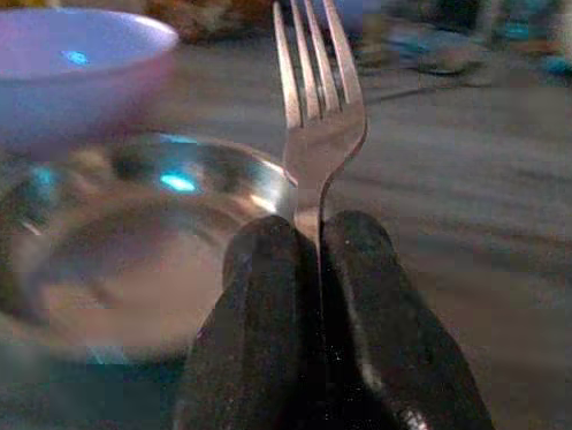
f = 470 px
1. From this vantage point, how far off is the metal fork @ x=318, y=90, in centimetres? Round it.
About 13cm
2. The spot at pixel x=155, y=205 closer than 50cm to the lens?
Yes
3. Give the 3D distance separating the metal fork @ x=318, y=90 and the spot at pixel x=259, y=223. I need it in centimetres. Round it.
About 6cm
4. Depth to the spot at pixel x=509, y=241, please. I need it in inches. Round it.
About 10in
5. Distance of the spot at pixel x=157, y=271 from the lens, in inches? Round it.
About 8in
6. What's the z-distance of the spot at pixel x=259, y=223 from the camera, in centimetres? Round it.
About 9cm
